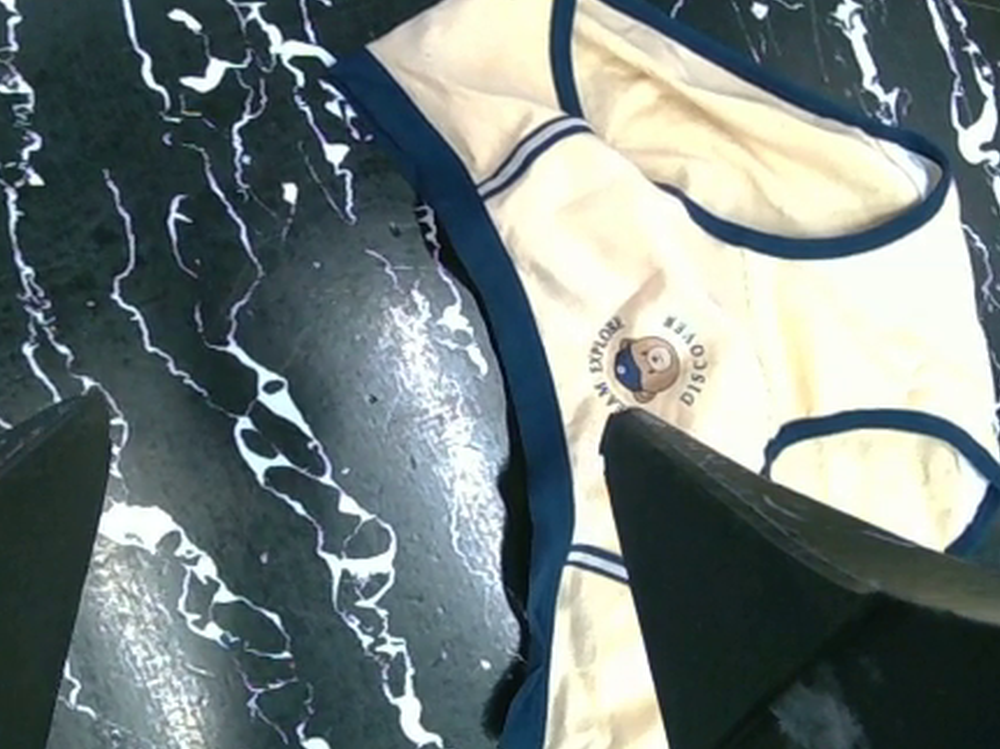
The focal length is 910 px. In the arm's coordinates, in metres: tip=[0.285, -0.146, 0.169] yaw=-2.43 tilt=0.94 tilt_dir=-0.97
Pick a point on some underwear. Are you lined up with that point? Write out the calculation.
Underwear: at (697, 242)
Spot straight below the gripper: (293, 396)
Offset right in the picture ~ 0.133 m
Offset up in the picture ~ 0.053 m
Picture right, in the arm's axes = (cos(yaw), sin(yaw)) = (cos(-2.43), sin(-2.43)) = (-0.757, -0.653)
Picture up, in the arm's axes = (-sin(yaw), cos(yaw)) = (0.653, -0.757)
Move = offset right * picture right + offset up * picture up = 0.133 * (-0.757, -0.653) + 0.053 * (0.653, -0.757) = (-0.066, -0.127) m
New position = tip + move = (0.285, -0.146) + (-0.066, -0.127) = (0.219, -0.273) m
Length of the move = sqrt((-0.066)**2 + (-0.127)**2) = 0.143 m
Lined up (within 0.02 m)? 0.143 >= 0.02, so no
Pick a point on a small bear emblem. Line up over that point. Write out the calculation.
Small bear emblem: at (643, 367)
Spot straight below the gripper: (293, 396)
Offset right in the picture ~ 0.115 m
Offset up in the picture ~ 0.011 m
Picture right, in the arm's axes = (cos(yaw), sin(yaw)) = (cos(-2.43), sin(-2.43)) = (-0.757, -0.653)
Picture up, in the arm's axes = (-sin(yaw), cos(yaw)) = (0.653, -0.757)
Move = offset right * picture right + offset up * picture up = 0.115 * (-0.757, -0.653) + 0.011 * (0.653, -0.757) = (-0.080, -0.083) m
New position = tip + move = (0.285, -0.146) + (-0.080, -0.083) = (0.205, -0.229) m
Length of the move = sqrt((-0.080)**2 + (-0.083)**2) = 0.115 m
Lined up already (within 0.02 m)? 0.115 >= 0.02, so no
